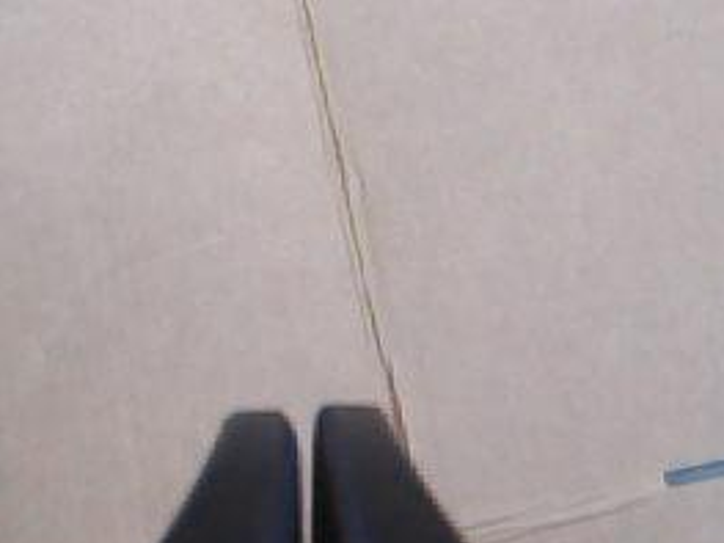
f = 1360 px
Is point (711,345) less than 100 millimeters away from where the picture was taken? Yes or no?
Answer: No
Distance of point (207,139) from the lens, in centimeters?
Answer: 31.9 centimeters
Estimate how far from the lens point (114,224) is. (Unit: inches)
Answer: 12.4 inches
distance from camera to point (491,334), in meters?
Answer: 0.314 meters
